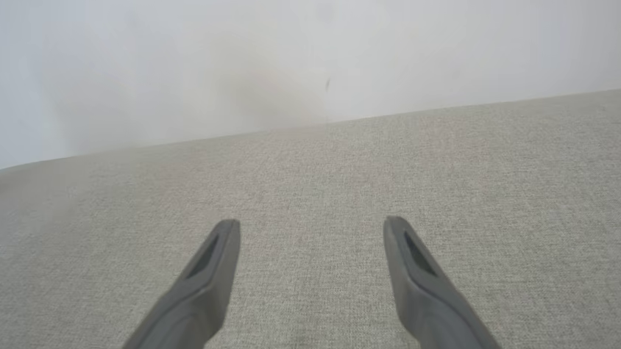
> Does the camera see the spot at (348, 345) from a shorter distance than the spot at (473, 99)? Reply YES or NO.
YES
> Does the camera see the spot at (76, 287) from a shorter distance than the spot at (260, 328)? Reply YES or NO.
NO
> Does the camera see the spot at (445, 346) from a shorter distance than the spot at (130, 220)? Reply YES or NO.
YES
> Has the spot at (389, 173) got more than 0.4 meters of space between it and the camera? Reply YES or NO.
NO
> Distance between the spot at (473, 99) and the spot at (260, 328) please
0.481 meters
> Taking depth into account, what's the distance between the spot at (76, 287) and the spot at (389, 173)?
0.224 meters
